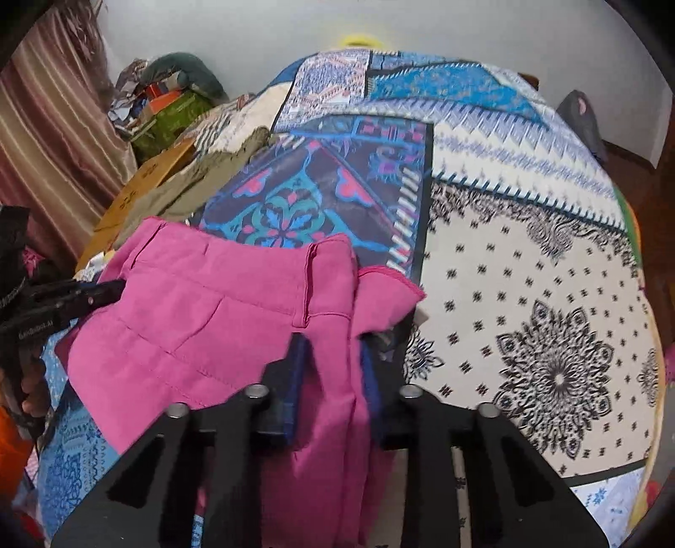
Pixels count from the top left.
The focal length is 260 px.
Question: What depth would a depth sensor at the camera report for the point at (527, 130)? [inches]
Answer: 7.0 in

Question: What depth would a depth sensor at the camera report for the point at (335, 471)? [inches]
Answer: 3.2 in

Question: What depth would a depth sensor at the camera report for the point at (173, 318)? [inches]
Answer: 5.3 in

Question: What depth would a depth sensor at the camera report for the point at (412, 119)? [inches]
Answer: 8.2 in

